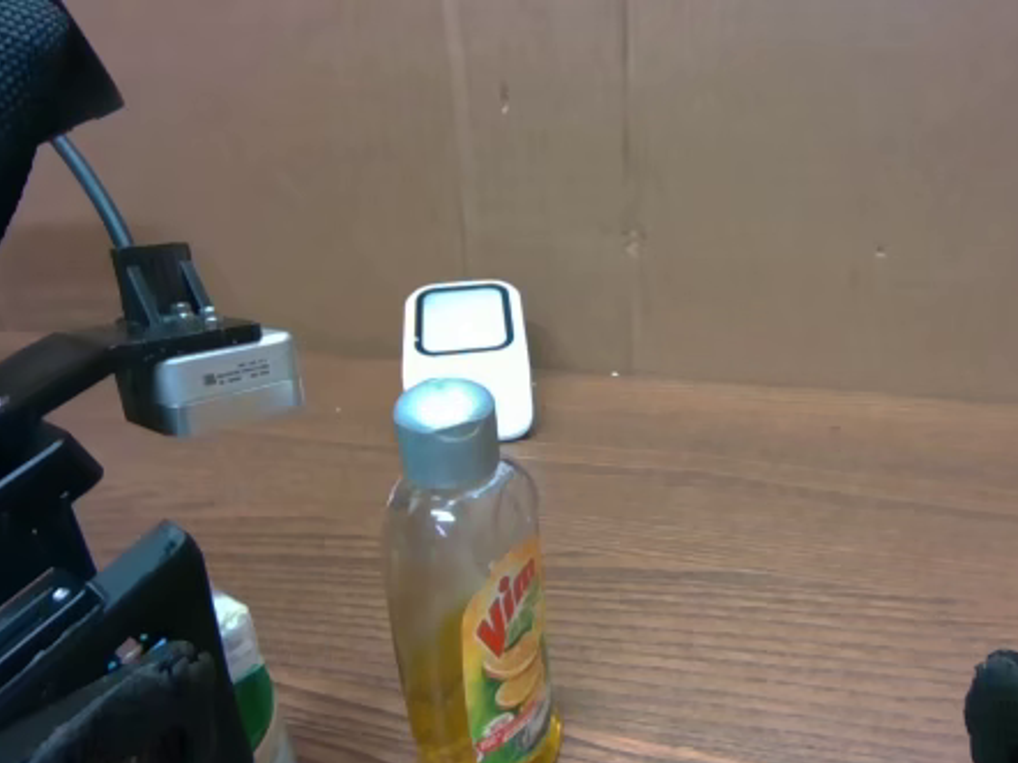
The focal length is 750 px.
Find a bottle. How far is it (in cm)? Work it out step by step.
Position in the image: (464, 561)
Edge pixels: (390, 609), (541, 593)
Apparent size = √((541 − 390)² + (609 − 593)²) = 152 px
True size ≈ 5.0 cm
Depth = focal length × true size ÷ apparent size = 750 × 5.0 ÷ 152 = 24.7 cm
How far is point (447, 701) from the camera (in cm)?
25.3
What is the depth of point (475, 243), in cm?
64.5
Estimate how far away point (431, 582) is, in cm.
23.6
